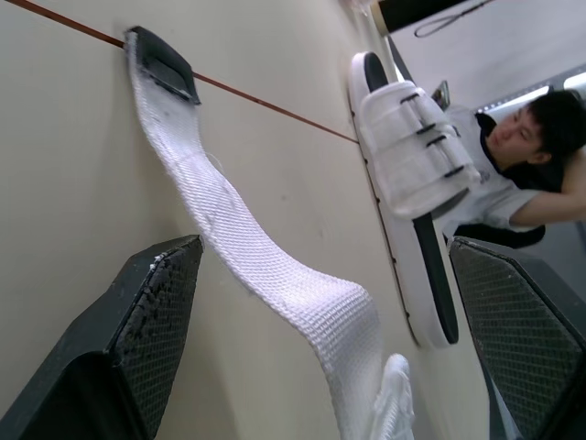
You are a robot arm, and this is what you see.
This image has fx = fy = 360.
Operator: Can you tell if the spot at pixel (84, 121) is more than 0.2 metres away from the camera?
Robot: No
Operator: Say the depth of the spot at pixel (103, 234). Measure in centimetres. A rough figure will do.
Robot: Around 9 centimetres.
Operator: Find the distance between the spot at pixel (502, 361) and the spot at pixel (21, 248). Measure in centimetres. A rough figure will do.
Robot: Close to 10 centimetres.
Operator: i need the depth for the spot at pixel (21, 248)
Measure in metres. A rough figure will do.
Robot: Estimated at 0.07 metres.
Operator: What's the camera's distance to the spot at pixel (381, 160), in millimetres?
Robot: Roughly 288 millimetres.
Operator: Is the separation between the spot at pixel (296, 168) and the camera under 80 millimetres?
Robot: No
